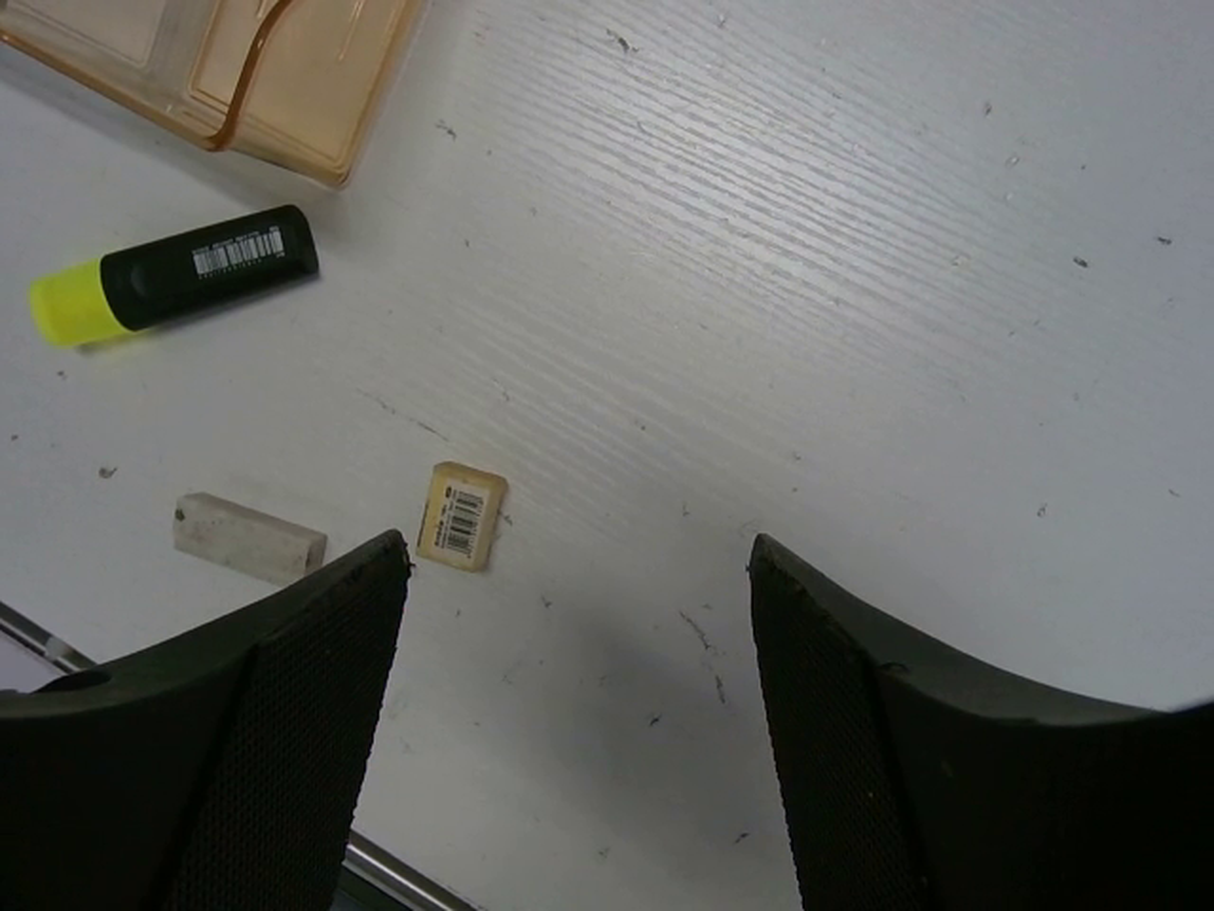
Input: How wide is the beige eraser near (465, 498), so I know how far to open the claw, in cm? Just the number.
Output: 2.3
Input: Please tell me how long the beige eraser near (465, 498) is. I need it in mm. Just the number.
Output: 33
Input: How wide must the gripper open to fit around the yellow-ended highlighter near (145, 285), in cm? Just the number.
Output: 2.6
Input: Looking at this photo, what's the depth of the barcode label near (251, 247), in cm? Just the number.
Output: 24.6
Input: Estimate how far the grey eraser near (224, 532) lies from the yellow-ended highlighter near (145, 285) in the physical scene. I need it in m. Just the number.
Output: 0.089
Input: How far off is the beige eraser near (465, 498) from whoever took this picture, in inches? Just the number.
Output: 9.6
